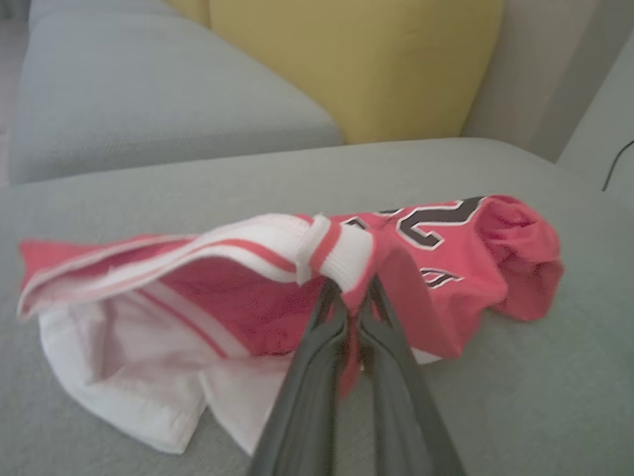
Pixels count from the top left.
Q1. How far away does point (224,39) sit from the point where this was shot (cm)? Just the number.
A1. 126.2

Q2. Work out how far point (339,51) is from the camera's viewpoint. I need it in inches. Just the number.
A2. 28.3

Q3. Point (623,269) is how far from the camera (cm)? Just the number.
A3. 34.2

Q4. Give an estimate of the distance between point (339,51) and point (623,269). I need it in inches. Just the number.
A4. 26.2

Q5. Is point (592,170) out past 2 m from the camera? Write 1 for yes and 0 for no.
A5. 0

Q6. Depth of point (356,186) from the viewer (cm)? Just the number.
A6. 38.7

